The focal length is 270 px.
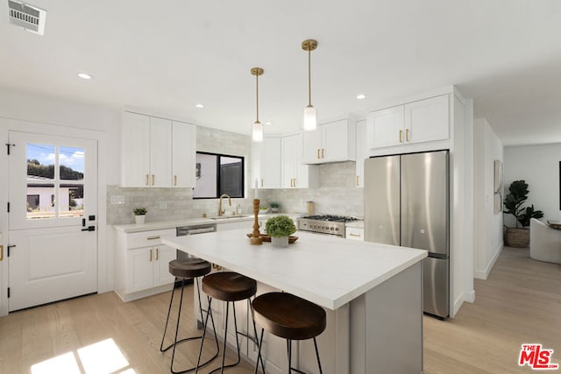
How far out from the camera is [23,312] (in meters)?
3.08

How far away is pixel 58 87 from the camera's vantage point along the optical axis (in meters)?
2.91

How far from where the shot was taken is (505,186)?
283 inches

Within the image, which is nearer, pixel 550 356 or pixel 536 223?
pixel 550 356

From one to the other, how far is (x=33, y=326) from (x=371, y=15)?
160 inches

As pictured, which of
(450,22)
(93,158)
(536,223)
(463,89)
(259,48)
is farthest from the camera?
(536,223)

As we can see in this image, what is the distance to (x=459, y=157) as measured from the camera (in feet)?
10.0

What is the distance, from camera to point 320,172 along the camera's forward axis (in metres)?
4.95

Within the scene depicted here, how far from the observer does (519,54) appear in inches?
86.7

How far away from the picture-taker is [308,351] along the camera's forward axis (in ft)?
5.70

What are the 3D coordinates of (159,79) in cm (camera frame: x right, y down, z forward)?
(-119, -106, 269)

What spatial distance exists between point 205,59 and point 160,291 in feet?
10.0

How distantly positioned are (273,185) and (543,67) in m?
3.77

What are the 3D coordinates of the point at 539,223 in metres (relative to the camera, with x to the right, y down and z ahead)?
(5.00, 0.71, 5.29)

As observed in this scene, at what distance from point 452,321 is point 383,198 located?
4.80ft

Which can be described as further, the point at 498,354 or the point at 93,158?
the point at 93,158

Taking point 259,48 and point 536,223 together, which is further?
point 536,223

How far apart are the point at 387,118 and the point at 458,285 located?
2.14 m

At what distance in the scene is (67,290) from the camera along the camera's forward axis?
3.40 m

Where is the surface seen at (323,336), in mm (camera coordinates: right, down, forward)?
(262, 905, 1655)

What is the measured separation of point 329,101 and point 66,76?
9.07 feet

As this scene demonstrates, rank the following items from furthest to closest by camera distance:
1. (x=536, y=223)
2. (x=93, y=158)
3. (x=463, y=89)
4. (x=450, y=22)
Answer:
(x=536, y=223) > (x=93, y=158) > (x=463, y=89) > (x=450, y=22)

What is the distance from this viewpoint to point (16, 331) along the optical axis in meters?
2.66
